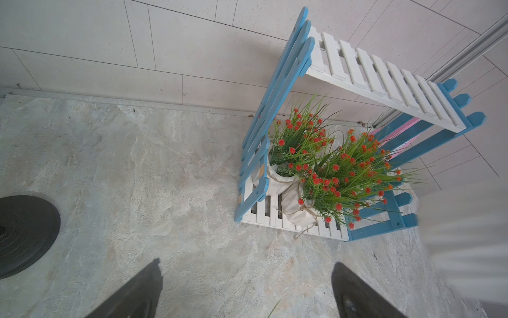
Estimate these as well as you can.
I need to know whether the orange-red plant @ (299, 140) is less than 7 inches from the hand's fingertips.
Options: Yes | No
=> No
